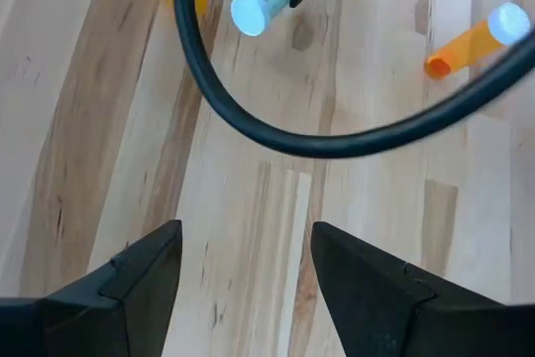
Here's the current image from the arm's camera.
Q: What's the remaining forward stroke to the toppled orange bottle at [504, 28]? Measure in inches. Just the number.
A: 5.4
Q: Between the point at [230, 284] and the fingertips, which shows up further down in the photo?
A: the point at [230, 284]
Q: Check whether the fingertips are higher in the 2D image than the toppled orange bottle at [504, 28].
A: no
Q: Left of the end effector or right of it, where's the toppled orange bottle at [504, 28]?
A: right
